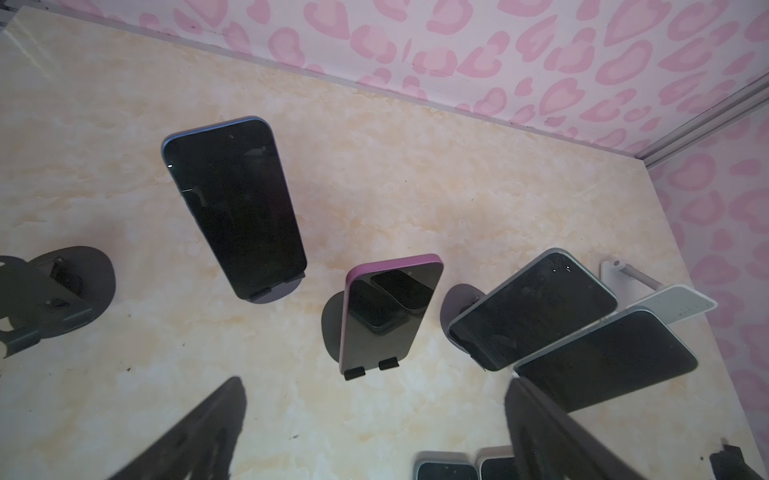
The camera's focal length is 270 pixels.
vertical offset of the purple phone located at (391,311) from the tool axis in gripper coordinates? Go 0.05 m down.
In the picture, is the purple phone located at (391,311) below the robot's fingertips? No.
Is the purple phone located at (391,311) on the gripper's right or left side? Should be right.
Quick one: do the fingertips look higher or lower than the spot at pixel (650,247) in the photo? The fingertips are lower in the photo.
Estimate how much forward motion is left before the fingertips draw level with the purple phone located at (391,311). 0.10 m.
